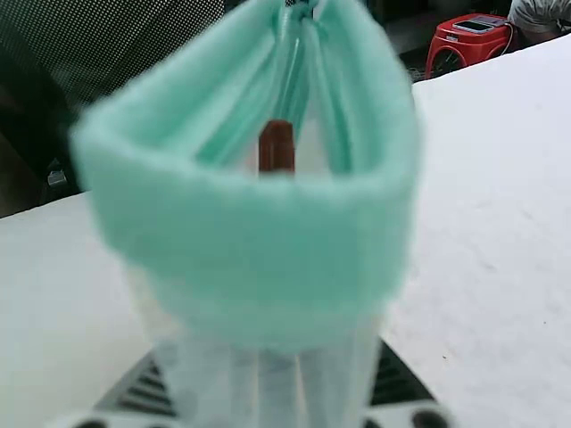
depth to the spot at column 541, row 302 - 26 cm.
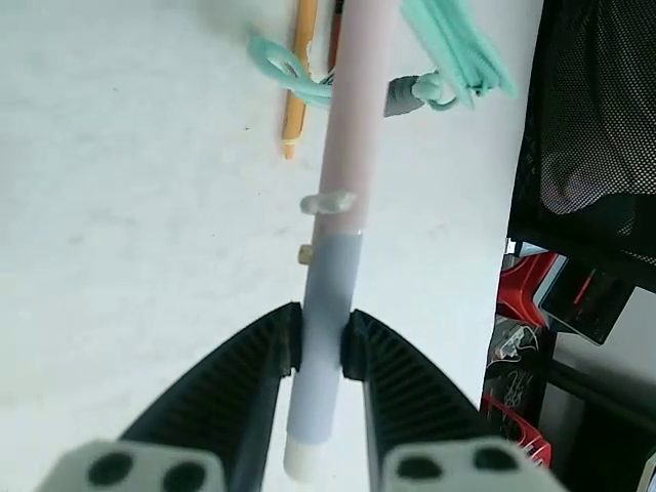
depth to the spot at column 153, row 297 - 29 cm.
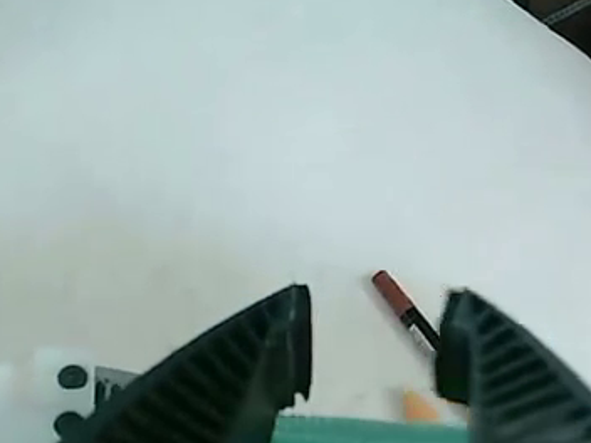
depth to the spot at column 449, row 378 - 12 cm.
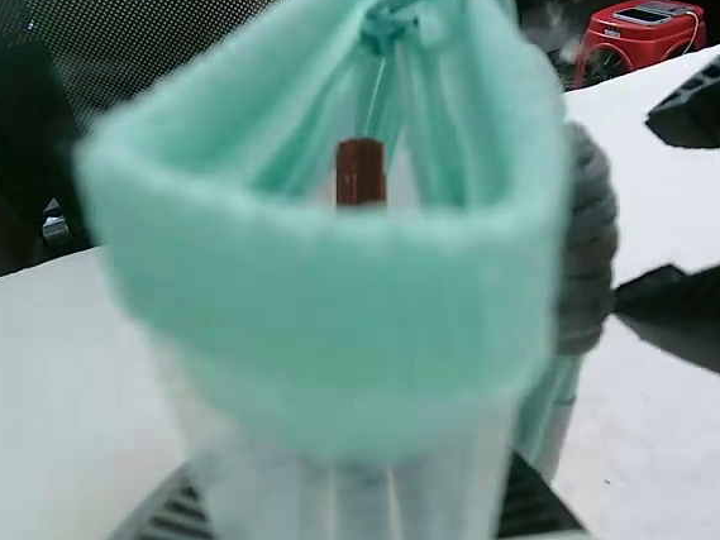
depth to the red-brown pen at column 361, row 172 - 11 cm.
